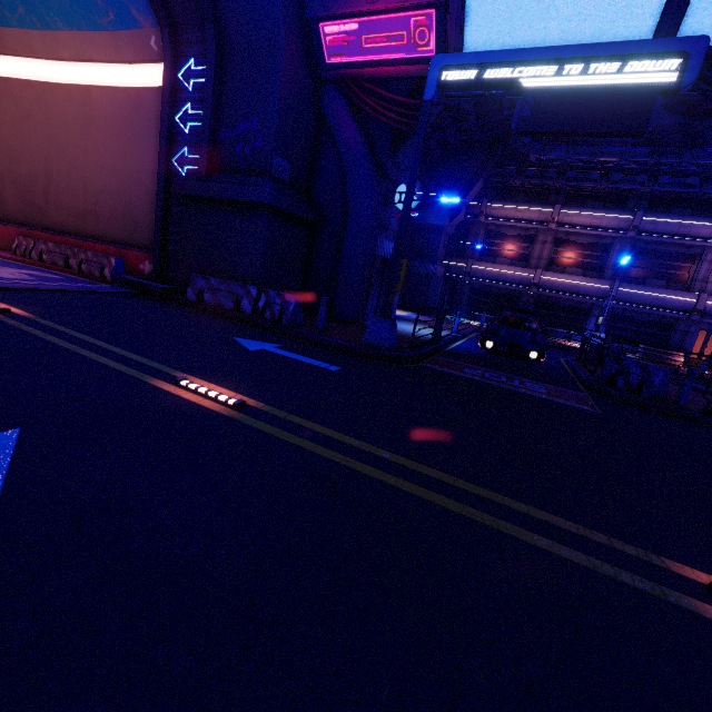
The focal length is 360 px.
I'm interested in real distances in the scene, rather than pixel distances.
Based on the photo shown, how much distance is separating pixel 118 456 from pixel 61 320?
5889 millimetres

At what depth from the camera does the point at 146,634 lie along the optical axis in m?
1.85

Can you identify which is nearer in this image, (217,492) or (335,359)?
(217,492)

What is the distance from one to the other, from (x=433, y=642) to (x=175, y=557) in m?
1.70

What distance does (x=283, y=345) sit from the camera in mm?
8867

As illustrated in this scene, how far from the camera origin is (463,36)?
32.8 ft

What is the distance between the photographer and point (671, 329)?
24.7m

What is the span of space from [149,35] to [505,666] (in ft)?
63.8

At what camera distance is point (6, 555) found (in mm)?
2135

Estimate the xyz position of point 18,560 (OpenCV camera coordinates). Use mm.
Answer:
(-2012, 1216, 2121)

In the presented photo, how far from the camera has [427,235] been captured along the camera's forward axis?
26781mm

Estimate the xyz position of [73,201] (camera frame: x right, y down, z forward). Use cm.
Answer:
(-1293, -707, 1633)

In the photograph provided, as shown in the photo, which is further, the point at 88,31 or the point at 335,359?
the point at 88,31

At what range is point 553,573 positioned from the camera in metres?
2.83

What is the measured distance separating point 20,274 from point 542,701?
16696 millimetres

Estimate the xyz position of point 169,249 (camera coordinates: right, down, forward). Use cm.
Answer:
(-739, -421, 1411)

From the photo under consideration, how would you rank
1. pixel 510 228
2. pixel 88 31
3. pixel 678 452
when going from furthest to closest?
1. pixel 510 228
2. pixel 88 31
3. pixel 678 452

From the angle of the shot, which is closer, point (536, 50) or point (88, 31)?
point (536, 50)

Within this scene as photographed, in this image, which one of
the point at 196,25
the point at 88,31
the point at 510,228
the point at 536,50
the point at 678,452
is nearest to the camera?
the point at 678,452

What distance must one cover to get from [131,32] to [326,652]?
19671mm

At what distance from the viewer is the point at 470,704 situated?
1.81 m

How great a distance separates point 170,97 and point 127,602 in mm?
16309

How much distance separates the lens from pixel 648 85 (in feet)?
23.1
